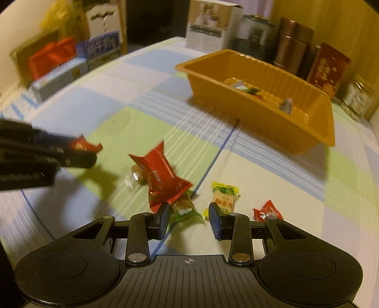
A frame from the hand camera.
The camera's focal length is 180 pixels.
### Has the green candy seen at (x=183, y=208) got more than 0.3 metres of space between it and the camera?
No

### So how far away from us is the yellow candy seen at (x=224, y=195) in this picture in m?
0.183 metres

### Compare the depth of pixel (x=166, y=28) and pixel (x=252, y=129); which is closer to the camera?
Pixel (x=252, y=129)

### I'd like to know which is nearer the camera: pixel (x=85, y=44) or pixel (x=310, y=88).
Pixel (x=310, y=88)

